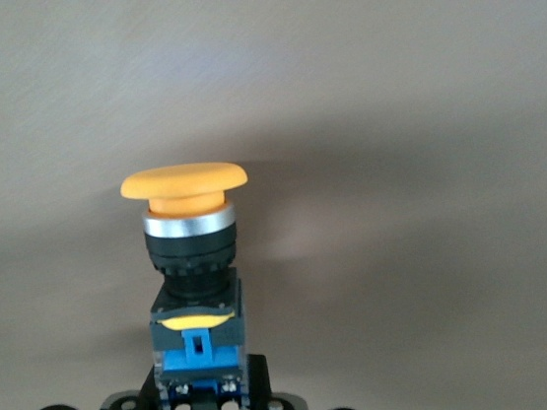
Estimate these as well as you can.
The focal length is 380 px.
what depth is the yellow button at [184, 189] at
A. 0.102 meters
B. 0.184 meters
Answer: A
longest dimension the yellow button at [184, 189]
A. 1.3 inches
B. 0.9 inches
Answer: A
